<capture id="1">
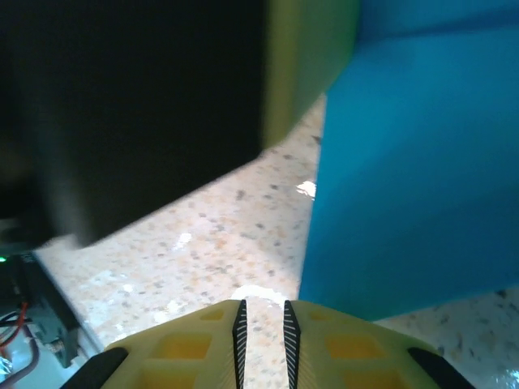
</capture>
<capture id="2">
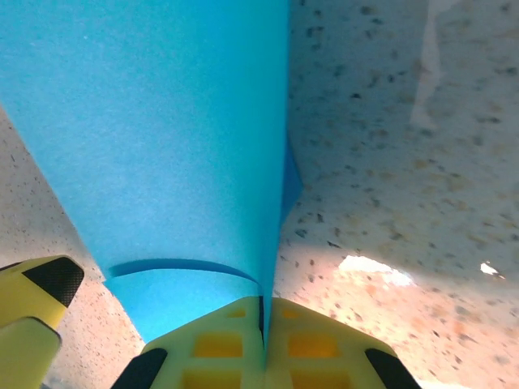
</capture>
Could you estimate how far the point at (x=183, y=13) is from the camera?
9 centimeters
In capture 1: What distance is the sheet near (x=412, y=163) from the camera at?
7 centimeters
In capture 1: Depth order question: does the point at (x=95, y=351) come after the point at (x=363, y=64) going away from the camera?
yep
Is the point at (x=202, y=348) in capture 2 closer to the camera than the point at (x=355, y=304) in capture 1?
yep
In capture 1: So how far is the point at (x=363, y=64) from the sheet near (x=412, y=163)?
3 centimeters
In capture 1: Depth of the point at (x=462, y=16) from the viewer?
6 centimeters
